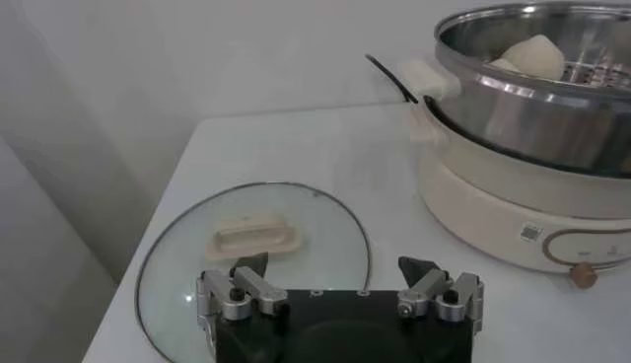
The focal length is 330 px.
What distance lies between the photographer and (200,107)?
0.676 m

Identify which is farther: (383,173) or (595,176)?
(383,173)

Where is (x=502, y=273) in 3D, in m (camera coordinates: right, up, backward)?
(0.218, -0.106, -0.379)

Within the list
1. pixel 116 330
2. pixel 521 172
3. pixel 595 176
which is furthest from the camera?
pixel 116 330

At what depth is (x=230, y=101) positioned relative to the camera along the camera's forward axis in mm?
674

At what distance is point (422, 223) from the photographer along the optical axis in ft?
1.457

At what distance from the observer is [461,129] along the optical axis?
0.345m

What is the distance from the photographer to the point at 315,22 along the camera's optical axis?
0.591 meters

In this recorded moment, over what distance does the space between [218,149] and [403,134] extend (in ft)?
1.144

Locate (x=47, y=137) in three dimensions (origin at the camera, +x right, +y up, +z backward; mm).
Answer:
(-580, 98, -690)

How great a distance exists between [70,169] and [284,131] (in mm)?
522

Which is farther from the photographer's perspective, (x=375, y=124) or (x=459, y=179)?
(x=375, y=124)

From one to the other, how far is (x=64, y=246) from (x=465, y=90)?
767mm

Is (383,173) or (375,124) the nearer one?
(383,173)

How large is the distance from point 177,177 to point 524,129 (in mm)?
497

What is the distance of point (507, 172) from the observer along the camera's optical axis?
32.4 cm

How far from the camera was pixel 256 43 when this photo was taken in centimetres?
60.7

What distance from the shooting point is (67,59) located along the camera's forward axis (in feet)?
1.964

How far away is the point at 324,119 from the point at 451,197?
1.120 ft

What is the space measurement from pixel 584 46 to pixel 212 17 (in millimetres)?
573

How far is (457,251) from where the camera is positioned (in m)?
0.407

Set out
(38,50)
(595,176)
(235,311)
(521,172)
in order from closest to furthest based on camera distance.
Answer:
(235,311) → (595,176) → (521,172) → (38,50)

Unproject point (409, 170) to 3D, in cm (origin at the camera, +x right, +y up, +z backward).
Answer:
(15.2, 2.1, -53.2)
